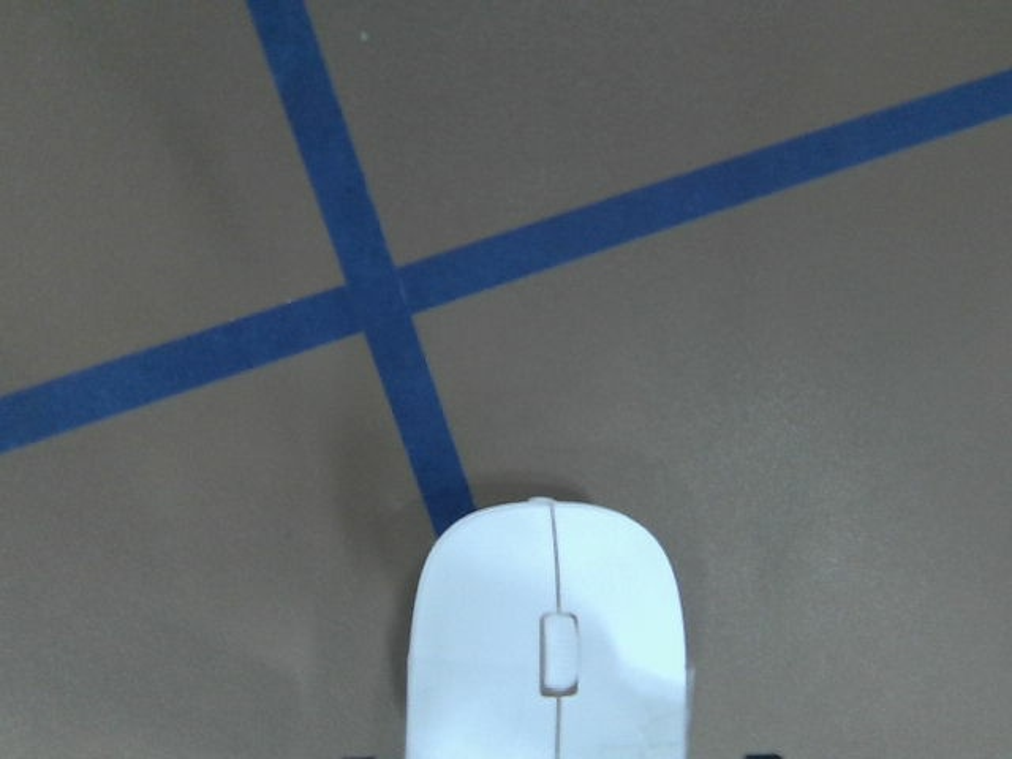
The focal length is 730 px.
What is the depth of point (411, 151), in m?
0.149
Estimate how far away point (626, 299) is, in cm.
16.2
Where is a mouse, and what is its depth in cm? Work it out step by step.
Location: (546, 649)
Opposite edges: (411, 627), (683, 627)
Size in pixels = 683 - 411 = 272 px
Physical size ≈ 5.2 cm
Distance = focal length * physical size / size in pixels = 730 * 5.2 / 272 = 14.0 cm
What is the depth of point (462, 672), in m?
0.133
